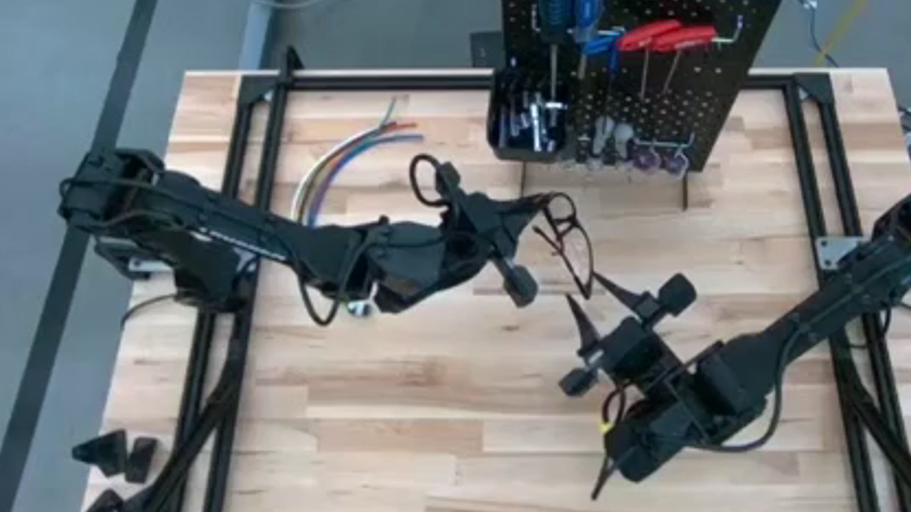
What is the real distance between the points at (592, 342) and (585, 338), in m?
0.009
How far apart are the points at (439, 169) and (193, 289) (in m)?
0.37
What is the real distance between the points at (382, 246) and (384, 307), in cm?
12.9
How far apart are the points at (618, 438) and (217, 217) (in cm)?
44.8
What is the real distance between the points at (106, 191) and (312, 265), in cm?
20.8
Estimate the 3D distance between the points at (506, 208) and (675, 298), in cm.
21.0
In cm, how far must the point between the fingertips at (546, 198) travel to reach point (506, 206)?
5.3
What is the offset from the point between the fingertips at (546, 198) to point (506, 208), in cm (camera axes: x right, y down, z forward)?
-4.6, 1.2, -2.7
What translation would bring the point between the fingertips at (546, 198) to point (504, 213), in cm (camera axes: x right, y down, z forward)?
-4.8, 1.7, -2.3
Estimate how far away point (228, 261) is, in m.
0.92
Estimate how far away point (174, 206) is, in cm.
66.0
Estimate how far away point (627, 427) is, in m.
0.68
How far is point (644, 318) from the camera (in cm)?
76.8
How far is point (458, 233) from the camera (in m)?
0.73
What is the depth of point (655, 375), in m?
0.74
